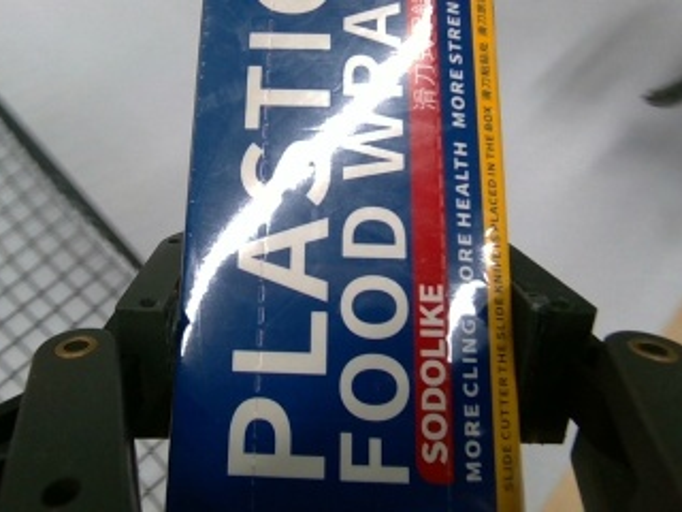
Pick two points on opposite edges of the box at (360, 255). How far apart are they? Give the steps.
True size ≈ 5.3 cm
Opposite edges: (186, 255), (506, 255)
Apparent size = 506 − 186 = 320 px
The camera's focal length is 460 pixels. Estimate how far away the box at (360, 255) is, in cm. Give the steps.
Depth = focal length × true size / apparent size = 460 × 5.3 / 320 = 7.6 cm
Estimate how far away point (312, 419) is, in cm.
7.1
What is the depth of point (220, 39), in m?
0.087
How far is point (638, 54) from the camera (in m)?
0.328
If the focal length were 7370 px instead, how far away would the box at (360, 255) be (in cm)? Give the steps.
Depth = focal length × true size / apparent size = 7370 × 5.3 / 320 = 122.1 cm
